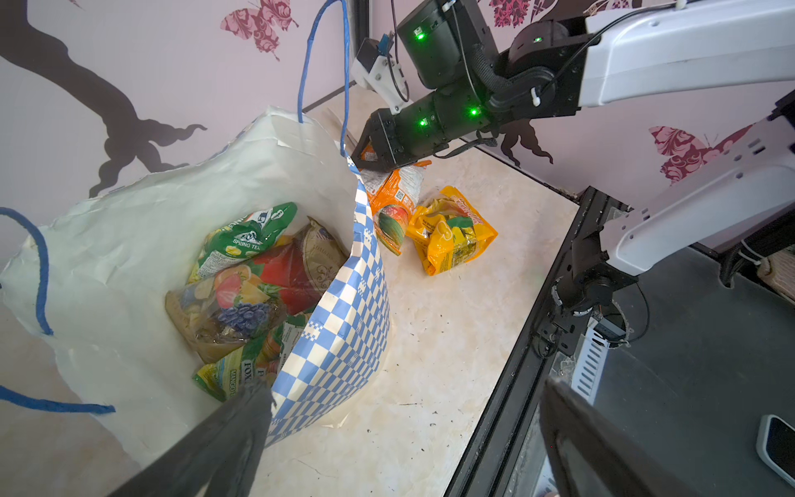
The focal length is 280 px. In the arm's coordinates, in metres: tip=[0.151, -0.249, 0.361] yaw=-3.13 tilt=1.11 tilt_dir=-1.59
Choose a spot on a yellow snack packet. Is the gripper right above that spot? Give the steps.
Yellow snack packet: pixel (448, 230)
Spot straight below the gripper: (382, 443)
Error right in the image ≈ 0.100 m
Error up in the image ≈ 0.274 m
Image right, in the arm's axes = (cos(yaw), sin(yaw)) = (cos(-3.13), sin(-3.13)) = (-1.000, -0.012)
Image up, in the arm's axes = (-sin(yaw), cos(yaw)) = (0.012, -1.000)
Move = error right × image right + error up × image up = 0.100 × (-1.000, -0.012) + 0.274 × (0.012, -1.000) = (-0.097, -0.275) m
Goal = tip + move = (0.151, -0.249) + (-0.097, -0.275) = (0.054, -0.524) m
Distance to move = √((-0.097)² + (-0.275)²) = 0.292 m
Lined up (within 0.02 m)? 0.292 ≥ 0.02, so no
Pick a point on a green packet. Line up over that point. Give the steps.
Green packet: pixel (246, 237)
Spot straight below the gripper: (382, 443)
Error right in the image ≈ -0.187 m
Error up in the image ≈ 0.200 m
Image right, in the arm's axes = (cos(yaw), sin(yaw)) = (cos(-3.13), sin(-3.13)) = (-1.000, -0.012)
Image up, in the arm's axes = (-sin(yaw), cos(yaw)) = (0.012, -1.000)
Move = error right × image right + error up × image up = -0.187 × (-1.000, -0.012) + 0.200 × (0.012, -1.000) = (0.189, -0.198) m
Goal = tip + move = (0.151, -0.249) + (0.189, -0.198) = (0.340, -0.447) m
Distance to move = √(0.189² + (-0.198)²) = 0.274 m
Lined up before the move (within 0.02 m)? 0.274 ≥ 0.02, so no
